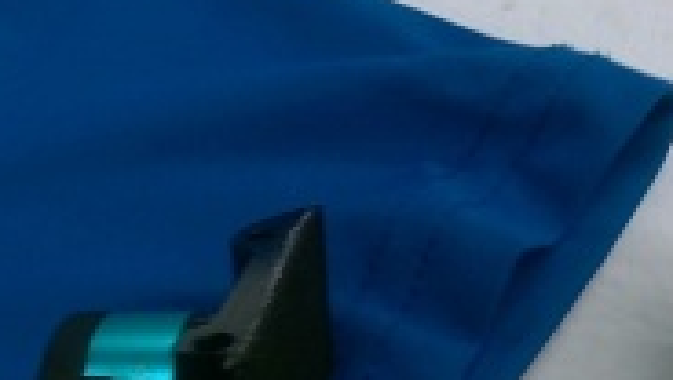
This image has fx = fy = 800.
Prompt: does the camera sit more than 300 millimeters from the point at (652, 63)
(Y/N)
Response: N

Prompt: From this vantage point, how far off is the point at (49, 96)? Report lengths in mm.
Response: 126 millimeters.

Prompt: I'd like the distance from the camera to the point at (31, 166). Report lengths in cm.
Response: It's about 11.5 centimeters away.

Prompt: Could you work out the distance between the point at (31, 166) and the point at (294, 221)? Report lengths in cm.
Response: Looks like 4.4 centimeters.

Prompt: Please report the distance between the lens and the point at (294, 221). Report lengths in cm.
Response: Roughly 9.2 centimeters from the viewpoint.

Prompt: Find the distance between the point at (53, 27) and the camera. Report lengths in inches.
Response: About 5.5 inches.

